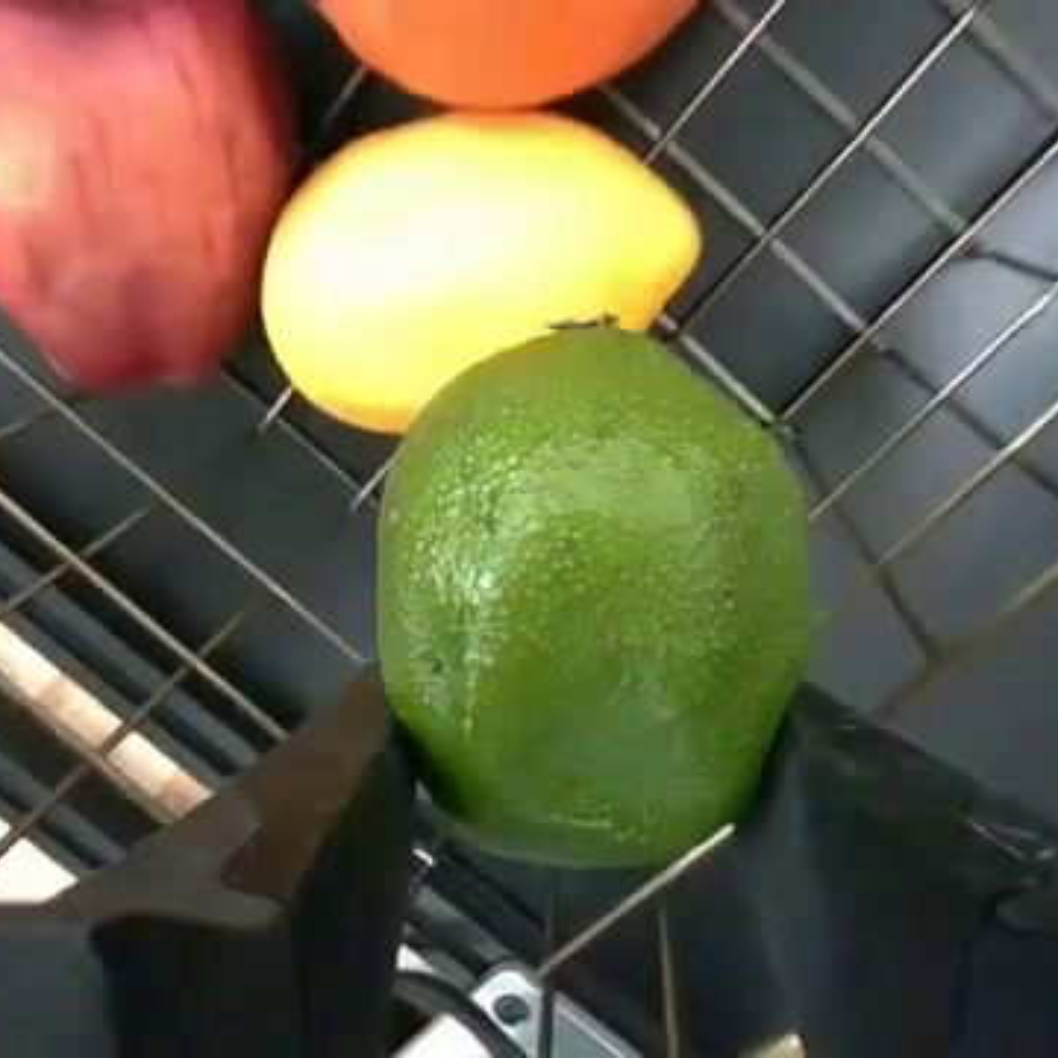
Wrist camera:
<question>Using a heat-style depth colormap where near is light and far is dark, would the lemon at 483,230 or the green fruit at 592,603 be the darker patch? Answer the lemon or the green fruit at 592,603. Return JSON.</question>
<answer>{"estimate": "the lemon"}</answer>
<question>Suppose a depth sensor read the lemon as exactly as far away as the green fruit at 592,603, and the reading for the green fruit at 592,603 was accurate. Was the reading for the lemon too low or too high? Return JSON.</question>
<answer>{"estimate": "too low"}</answer>
